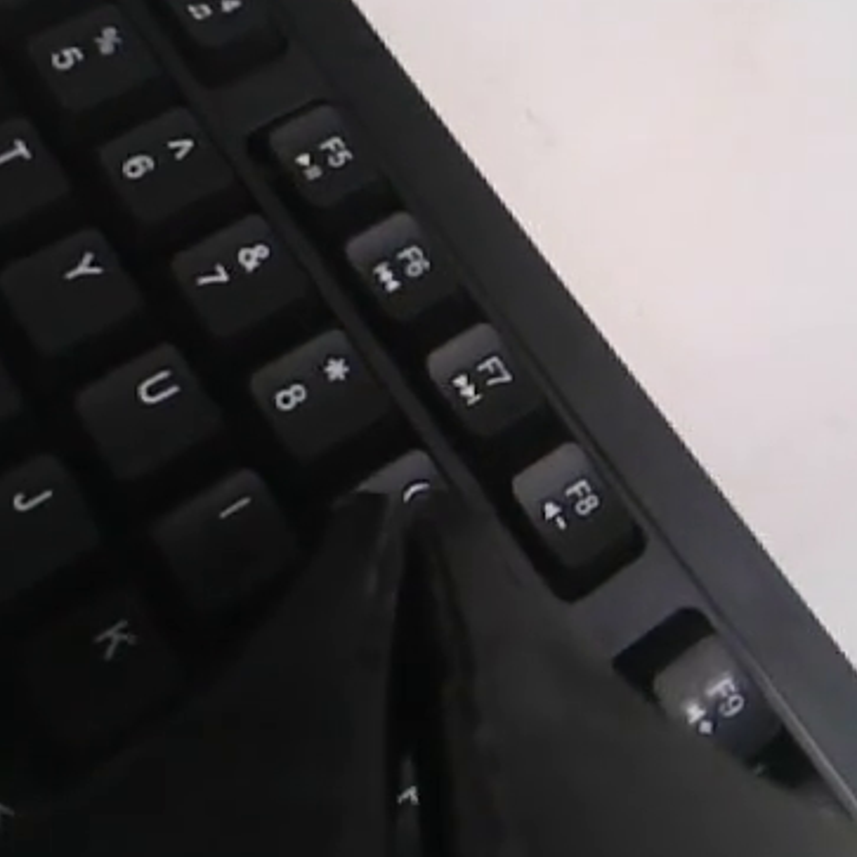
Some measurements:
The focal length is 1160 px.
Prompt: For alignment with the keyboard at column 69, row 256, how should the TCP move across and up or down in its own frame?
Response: left 0.042 m, then up 0.028 m

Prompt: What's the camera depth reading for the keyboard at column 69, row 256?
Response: ~0.149 m

